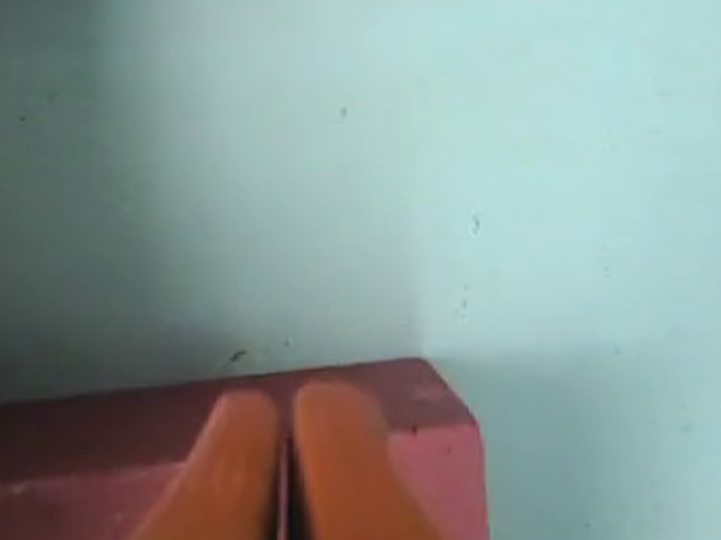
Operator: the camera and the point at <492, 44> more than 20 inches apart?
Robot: No.
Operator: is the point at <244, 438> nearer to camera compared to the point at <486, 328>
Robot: Yes.
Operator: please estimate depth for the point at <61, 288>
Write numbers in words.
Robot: Ten inches.
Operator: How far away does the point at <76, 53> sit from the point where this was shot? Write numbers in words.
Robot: Nine inches.
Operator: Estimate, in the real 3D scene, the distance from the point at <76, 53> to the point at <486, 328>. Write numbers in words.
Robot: Five inches.
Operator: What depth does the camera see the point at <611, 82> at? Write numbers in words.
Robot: Ten inches.
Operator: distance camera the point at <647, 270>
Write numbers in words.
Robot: Eleven inches.
